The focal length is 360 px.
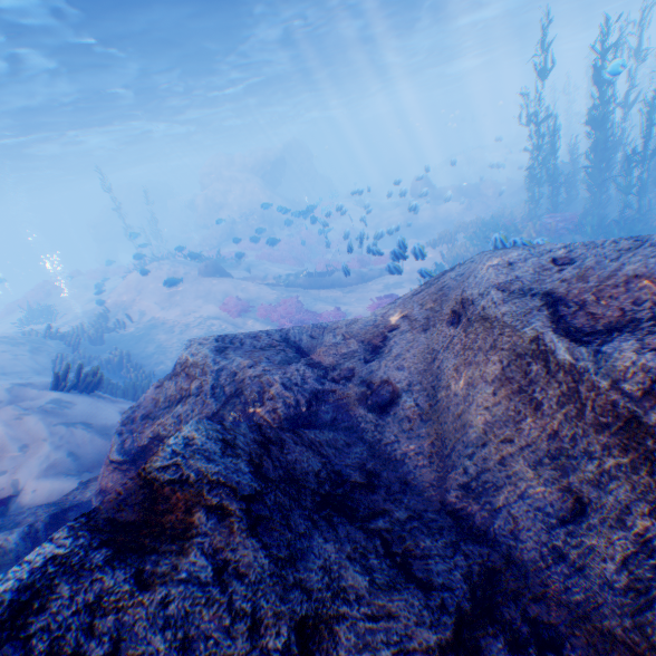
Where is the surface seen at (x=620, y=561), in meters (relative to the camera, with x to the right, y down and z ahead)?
(1.91, 1.53, 2.38)

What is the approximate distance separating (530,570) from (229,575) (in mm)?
2131

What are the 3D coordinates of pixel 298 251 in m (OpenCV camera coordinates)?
(-2.30, -5.84, 27.25)

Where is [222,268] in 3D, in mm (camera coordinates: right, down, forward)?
(-5669, -3197, 18976)

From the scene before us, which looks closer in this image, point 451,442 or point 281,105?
point 451,442

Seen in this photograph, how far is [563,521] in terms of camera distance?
2.72 m

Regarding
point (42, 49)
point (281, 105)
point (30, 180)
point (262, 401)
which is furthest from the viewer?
point (30, 180)

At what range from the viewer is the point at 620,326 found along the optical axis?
292cm

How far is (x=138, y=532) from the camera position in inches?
82.0

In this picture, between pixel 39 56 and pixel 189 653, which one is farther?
pixel 39 56

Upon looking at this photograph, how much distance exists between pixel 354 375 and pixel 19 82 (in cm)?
2266

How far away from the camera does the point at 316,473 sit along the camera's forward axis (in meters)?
2.98

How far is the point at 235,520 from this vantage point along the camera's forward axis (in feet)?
7.46

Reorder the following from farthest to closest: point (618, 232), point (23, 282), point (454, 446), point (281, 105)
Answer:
point (23, 282), point (281, 105), point (618, 232), point (454, 446)

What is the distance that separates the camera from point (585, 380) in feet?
9.34

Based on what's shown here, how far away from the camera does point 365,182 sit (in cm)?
7099

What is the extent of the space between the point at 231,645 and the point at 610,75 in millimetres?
14929

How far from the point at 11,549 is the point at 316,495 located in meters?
3.89

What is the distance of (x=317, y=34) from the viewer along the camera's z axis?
2074 cm

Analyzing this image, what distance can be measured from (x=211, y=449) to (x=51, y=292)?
33.5 m

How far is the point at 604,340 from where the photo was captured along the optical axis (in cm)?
286

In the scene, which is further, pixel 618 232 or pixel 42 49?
pixel 42 49

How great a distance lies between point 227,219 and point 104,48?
14619 millimetres
